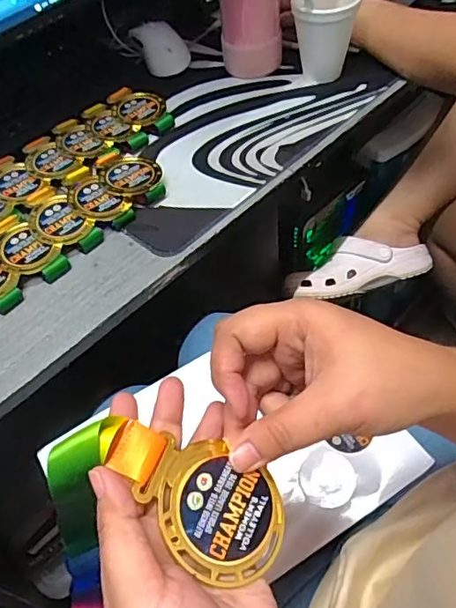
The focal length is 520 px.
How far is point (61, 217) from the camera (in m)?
0.523
